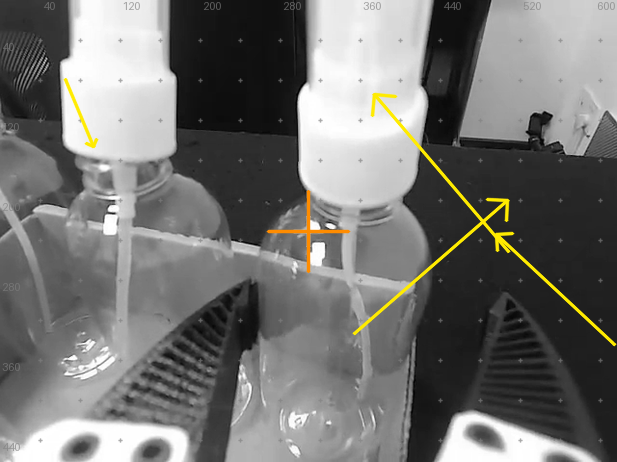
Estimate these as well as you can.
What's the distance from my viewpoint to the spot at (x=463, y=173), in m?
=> 0.26
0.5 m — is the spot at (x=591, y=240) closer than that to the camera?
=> Yes.
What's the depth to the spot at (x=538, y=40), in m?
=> 1.30
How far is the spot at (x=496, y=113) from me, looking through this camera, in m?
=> 1.46
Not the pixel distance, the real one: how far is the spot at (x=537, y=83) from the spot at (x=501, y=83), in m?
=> 0.10
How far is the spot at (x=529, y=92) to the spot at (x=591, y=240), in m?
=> 1.38
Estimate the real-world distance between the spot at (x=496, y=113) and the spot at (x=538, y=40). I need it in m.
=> 0.24
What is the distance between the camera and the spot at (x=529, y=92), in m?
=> 1.40
